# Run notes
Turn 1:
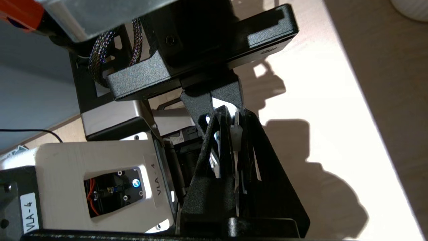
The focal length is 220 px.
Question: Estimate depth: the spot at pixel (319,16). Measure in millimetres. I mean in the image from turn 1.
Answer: Its depth is about 271 millimeters.

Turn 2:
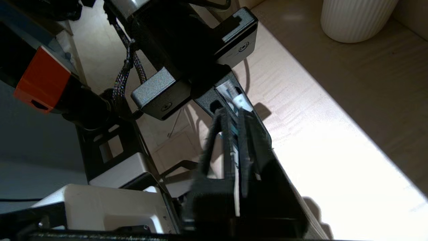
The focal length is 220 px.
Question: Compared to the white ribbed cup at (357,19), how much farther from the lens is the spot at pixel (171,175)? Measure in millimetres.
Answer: by 636 millimeters

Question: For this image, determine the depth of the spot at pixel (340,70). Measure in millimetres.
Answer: That's 319 millimeters.

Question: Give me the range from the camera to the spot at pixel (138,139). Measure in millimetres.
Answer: 508 millimeters or so.

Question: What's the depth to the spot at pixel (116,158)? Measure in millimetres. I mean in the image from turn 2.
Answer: Looks like 494 millimeters.

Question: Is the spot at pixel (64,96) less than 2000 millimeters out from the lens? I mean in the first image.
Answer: yes

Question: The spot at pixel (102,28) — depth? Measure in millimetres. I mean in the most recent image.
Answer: 1842 millimeters, roughly.

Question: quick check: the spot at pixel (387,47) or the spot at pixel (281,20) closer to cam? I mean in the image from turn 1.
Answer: The spot at pixel (281,20) is the nearer one.

